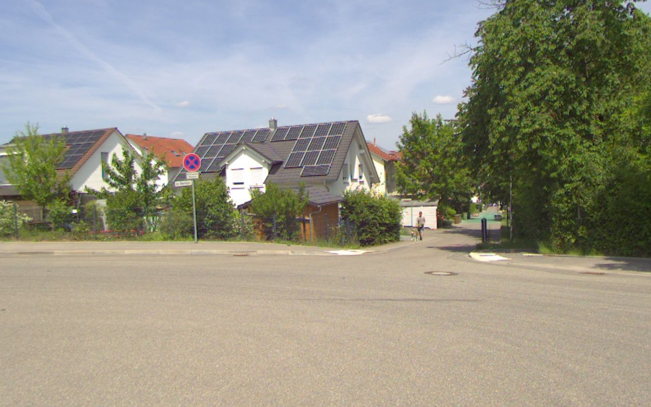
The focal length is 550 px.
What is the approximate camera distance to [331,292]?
31.1ft

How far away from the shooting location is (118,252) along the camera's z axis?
50.7 feet

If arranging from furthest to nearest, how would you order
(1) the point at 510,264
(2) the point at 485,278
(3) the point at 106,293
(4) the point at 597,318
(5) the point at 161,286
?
1. (1) the point at 510,264
2. (2) the point at 485,278
3. (5) the point at 161,286
4. (3) the point at 106,293
5. (4) the point at 597,318

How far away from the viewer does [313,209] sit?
22492 millimetres

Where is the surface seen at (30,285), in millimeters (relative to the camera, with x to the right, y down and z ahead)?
(-5128, 1366, 9259)

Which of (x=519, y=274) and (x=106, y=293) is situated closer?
(x=106, y=293)

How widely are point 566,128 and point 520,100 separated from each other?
5.18 feet

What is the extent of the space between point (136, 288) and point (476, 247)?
47.0 feet

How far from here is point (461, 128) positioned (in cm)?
2237

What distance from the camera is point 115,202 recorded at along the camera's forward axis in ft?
61.9

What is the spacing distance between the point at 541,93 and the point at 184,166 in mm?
11818

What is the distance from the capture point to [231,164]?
36.7 metres

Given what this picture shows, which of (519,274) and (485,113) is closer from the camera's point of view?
(519,274)

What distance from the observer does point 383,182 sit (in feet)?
192

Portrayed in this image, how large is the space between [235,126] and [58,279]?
32.7 m

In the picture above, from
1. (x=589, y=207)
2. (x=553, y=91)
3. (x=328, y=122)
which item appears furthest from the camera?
(x=328, y=122)

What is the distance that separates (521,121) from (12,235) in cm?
1684

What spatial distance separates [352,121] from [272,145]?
5795mm

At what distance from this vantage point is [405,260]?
49.7 ft

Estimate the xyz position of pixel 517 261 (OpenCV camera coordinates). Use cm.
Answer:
(514, 149, 1542)

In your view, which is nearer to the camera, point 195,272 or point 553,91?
point 195,272

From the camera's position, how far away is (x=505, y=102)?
18551mm

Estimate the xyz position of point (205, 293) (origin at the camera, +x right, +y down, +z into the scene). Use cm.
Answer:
(-198, 142, 896)
